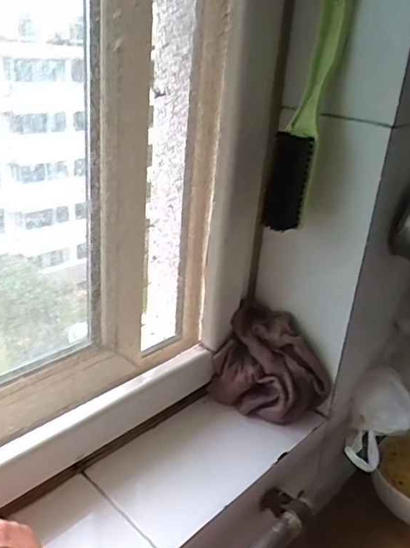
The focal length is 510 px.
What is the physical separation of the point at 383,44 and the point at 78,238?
1.092ft

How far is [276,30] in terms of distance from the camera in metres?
0.471

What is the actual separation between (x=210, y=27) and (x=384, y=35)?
0.519 feet

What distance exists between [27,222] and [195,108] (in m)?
0.208

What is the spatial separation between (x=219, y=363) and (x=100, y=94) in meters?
0.312

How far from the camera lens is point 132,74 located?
1.409 feet

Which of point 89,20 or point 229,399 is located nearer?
point 89,20

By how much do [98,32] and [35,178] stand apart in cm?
14.3

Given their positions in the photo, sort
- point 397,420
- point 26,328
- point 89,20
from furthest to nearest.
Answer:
1. point 397,420
2. point 26,328
3. point 89,20

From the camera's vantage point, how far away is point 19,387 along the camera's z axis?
423 millimetres

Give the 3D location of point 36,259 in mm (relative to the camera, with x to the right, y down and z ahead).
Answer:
(-156, -14, 471)

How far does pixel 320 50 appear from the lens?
0.455 meters

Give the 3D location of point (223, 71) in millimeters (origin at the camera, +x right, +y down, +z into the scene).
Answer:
(17, -188, 469)

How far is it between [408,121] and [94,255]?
1.083 feet

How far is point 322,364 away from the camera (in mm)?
558

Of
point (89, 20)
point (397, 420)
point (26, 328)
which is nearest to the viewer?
point (89, 20)

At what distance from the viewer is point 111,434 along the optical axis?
1.907ft

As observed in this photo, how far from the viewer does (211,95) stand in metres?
0.501

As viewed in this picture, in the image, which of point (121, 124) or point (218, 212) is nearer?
point (121, 124)

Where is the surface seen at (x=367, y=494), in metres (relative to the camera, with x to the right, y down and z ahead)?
(0.197, 0.267, 0.622)

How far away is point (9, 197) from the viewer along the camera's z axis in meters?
0.472

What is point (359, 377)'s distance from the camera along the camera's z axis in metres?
0.599

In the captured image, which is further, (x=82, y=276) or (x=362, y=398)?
(x=362, y=398)
